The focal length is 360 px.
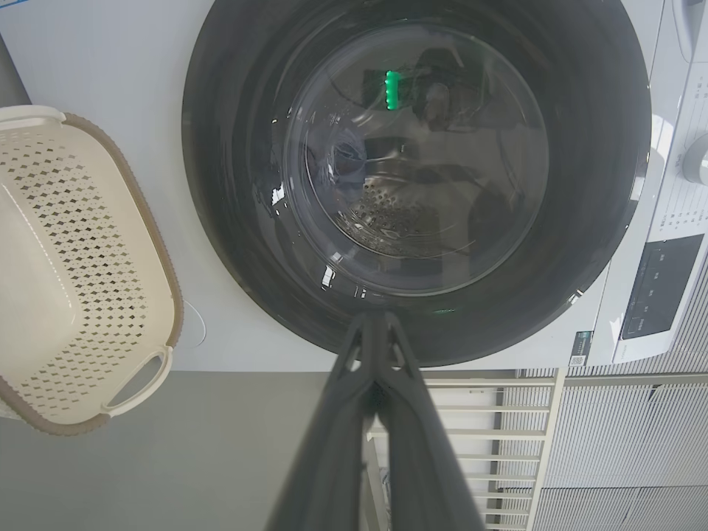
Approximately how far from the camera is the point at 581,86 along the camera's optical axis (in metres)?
0.319

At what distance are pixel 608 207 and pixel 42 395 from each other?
64.1cm

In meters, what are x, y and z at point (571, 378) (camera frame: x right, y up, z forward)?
(0.990, -0.517, 1.522)

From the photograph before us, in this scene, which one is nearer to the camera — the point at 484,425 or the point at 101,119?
the point at 101,119

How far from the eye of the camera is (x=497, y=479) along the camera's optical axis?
6.628ft

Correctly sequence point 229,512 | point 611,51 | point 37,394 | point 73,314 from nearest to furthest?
1. point 611,51
2. point 37,394
3. point 73,314
4. point 229,512

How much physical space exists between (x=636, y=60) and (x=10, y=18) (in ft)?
2.083

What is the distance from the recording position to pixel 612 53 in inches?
11.62

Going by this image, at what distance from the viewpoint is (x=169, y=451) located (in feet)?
2.143

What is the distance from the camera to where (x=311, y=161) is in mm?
438

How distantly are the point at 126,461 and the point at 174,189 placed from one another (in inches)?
16.90

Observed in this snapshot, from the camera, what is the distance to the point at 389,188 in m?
0.444

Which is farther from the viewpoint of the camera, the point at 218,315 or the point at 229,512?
the point at 229,512

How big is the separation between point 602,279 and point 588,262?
0.091 metres

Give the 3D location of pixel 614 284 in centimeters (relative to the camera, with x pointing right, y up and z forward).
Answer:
(34.1, -2.4, 43.7)

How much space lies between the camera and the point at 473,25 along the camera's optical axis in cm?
34.0

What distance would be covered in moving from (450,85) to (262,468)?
1.027m

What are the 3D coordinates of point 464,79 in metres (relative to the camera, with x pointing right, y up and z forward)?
(0.115, 0.194, 0.372)

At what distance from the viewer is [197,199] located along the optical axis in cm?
42.5

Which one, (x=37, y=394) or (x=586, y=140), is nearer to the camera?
(x=586, y=140)

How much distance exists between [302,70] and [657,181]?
41.1cm

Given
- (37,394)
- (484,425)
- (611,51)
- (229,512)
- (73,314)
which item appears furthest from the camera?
(484,425)

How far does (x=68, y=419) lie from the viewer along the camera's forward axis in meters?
0.359
